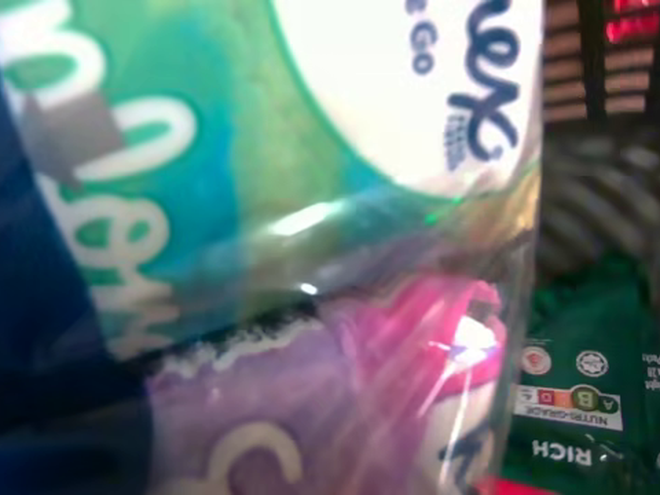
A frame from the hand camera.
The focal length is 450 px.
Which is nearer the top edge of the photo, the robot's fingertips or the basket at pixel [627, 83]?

the basket at pixel [627, 83]

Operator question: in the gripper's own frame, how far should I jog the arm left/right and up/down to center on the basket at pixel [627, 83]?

0.210m to the right / 0.045m up

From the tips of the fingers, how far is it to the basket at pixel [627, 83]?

0.297m

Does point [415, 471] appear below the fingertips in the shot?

yes

